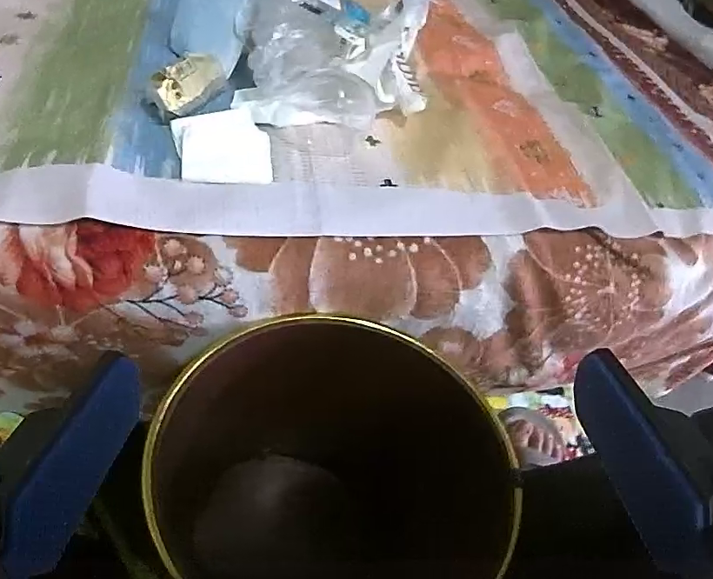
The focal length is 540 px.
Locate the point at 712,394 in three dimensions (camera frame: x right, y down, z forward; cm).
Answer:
(88.9, 29.9, 111.9)

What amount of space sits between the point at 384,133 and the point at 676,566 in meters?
0.415

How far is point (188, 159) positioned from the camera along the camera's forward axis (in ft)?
1.141

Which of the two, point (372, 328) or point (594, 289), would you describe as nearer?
point (372, 328)

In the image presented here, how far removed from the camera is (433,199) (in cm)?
40.4

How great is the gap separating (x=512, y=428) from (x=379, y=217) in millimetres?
355

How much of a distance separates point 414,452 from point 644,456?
1.284 feet

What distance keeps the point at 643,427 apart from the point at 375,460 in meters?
0.449

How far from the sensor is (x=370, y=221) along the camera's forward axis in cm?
37.7

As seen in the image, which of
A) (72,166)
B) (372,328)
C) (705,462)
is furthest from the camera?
(372,328)

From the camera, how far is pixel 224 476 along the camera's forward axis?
20.79 inches

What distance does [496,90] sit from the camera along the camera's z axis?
0.568 m

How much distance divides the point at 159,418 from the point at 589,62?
771 millimetres

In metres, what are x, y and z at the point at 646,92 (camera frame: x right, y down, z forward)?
(0.469, -0.301, 0.724)

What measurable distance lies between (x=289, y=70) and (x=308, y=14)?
0.054 metres

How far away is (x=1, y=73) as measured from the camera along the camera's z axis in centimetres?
35.2

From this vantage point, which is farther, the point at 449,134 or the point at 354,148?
the point at 449,134

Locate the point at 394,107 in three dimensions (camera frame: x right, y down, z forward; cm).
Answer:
(3.5, -16.6, 46.7)

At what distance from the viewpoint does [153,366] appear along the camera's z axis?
388 millimetres

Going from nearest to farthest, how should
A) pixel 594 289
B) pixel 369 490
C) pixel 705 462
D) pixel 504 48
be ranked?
pixel 705 462
pixel 594 289
pixel 369 490
pixel 504 48

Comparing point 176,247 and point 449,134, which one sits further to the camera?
point 449,134

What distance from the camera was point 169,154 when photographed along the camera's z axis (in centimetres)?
35.8

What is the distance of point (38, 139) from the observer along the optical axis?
1.067 ft
